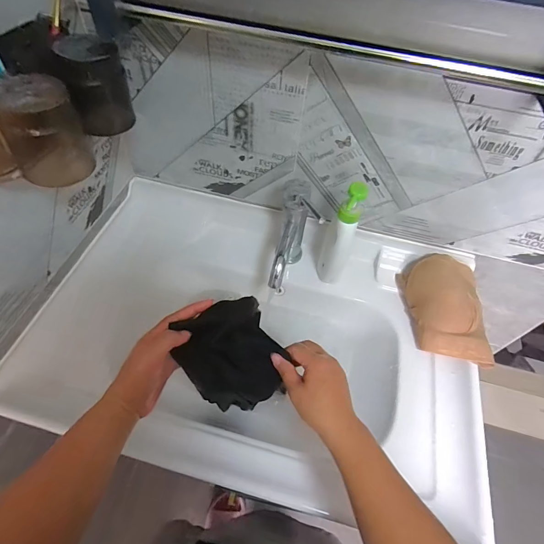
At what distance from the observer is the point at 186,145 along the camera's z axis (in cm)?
62.6

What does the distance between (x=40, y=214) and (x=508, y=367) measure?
1.78 meters

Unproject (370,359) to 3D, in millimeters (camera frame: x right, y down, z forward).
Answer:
(183, 162, 629)

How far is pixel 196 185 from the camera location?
27.30 inches

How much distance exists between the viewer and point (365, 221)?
667mm

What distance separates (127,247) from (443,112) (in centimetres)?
57.4

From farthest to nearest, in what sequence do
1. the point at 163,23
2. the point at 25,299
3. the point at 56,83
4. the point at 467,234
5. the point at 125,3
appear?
the point at 467,234
the point at 25,299
the point at 163,23
the point at 125,3
the point at 56,83

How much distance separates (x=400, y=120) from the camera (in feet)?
1.60

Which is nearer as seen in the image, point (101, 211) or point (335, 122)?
point (335, 122)

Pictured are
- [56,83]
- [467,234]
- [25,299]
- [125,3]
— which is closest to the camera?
[56,83]

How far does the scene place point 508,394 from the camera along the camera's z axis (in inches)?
56.68

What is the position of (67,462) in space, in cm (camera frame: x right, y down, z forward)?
(-18.6, 17.3, 30.8)

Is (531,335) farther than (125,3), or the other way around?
(531,335)

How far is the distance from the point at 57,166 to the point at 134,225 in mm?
261

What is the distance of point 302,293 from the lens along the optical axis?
726 mm

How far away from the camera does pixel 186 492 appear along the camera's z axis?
113.7 cm

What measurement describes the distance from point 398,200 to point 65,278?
0.60 m

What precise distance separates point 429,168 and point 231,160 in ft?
1.11

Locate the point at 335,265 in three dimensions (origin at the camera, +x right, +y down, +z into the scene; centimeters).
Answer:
(11.3, -1.2, 60.1)

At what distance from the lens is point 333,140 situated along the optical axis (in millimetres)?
544

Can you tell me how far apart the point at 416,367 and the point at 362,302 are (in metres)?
0.15

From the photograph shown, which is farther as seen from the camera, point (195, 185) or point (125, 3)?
point (195, 185)

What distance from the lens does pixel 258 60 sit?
477mm
